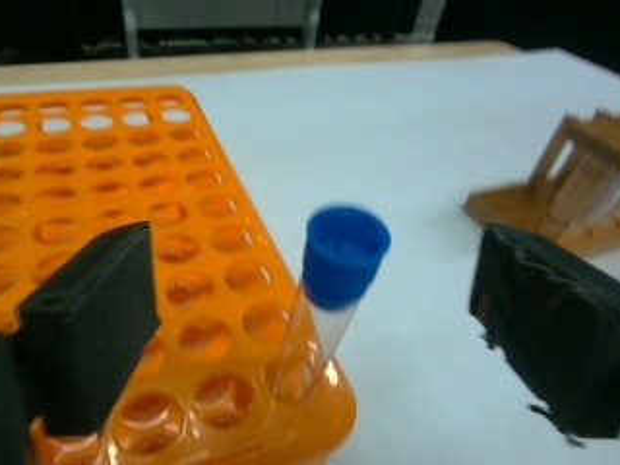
When the blue-capped tube at (338, 281) and the orange rack at (86, 175) are compared by distance to the camera, the closer is the blue-capped tube.
Along the camera's viewing axis, point (467, 37) is 146 centimeters out.
From the lens, point (522, 121) is about 44 centimeters away.
Measured point to point, point (576, 126) and the blue-capped tube at (338, 281) are 21 centimeters apart.
Point (328, 80) lies at roughly 45 centimeters from the camera.
